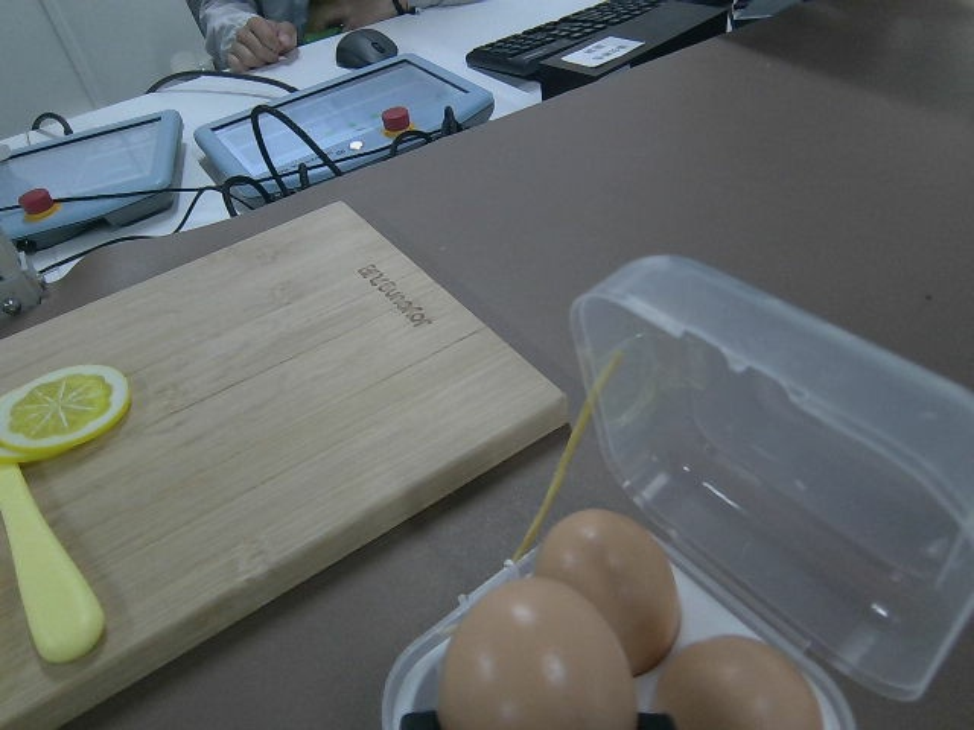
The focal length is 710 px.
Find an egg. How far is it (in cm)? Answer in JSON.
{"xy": [533, 660], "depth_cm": 14.0}
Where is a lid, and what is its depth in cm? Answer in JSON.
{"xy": [796, 463], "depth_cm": 19.1}
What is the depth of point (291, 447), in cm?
29.9
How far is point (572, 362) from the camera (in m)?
0.342
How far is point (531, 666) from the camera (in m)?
0.140
